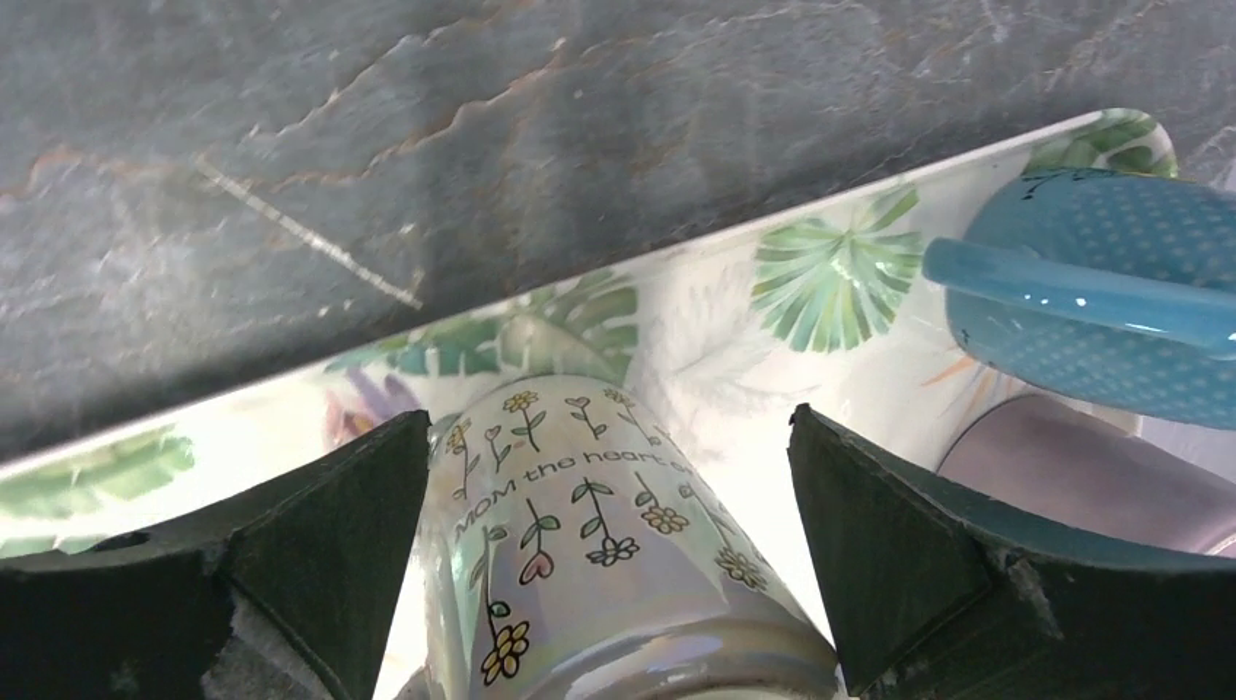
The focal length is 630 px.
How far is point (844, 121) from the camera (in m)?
0.212
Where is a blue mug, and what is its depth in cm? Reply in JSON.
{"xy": [1088, 270], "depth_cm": 17.6}
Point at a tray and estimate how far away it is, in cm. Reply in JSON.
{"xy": [779, 314], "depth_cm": 22.5}
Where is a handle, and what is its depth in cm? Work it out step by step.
Pixel: (1160, 309)
Endpoints: (1076, 319), (1089, 268)
Span in the image = sqrt((1089 - 1076)**2 + (319 - 268)**2) = 53 px
Actual span ~ 1.4 cm
Depth = focal length * actual span / span in the image = 630 * 1.4 / 53 = 16.6 cm
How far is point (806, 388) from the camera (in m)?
0.240
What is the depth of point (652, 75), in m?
0.189
